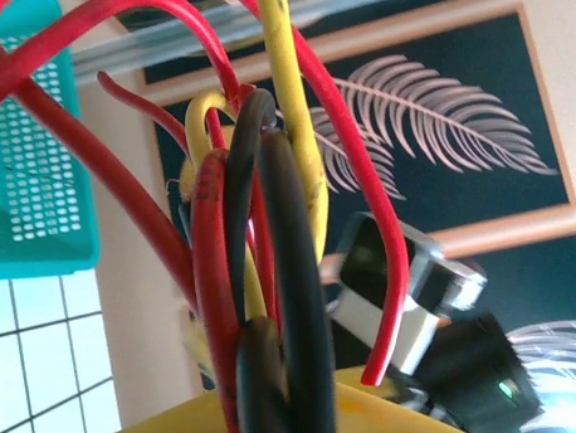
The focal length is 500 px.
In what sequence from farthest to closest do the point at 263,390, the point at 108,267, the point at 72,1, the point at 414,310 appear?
the point at 108,267 → the point at 72,1 → the point at 414,310 → the point at 263,390

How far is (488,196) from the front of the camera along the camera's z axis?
761mm

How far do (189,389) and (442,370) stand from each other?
0.592m

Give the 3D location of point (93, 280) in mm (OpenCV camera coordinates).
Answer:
(-297, 97, 749)

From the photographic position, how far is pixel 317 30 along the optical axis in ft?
2.676

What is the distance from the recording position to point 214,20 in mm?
811

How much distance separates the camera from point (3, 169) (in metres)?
0.576

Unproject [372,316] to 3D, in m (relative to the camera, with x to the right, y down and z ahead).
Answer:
(0.043, 0.051, 0.256)

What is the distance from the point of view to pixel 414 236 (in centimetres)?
25.5

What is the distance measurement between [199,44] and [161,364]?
53.4cm

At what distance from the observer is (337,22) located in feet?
2.661

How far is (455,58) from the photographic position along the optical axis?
781mm

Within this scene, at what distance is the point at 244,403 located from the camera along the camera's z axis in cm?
6.0

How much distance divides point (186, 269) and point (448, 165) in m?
0.741

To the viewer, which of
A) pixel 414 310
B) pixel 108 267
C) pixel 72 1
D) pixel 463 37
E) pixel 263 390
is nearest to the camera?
pixel 263 390

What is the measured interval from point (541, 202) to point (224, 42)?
561 millimetres

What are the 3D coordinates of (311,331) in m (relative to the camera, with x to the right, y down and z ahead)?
(0.003, 0.014, 0.061)

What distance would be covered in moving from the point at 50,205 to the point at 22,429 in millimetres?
253

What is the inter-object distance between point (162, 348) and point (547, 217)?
24.92 inches

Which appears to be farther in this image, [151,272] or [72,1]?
[151,272]

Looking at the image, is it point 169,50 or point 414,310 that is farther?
point 169,50

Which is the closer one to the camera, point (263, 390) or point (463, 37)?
point (263, 390)

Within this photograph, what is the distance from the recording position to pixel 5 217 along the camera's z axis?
566 millimetres
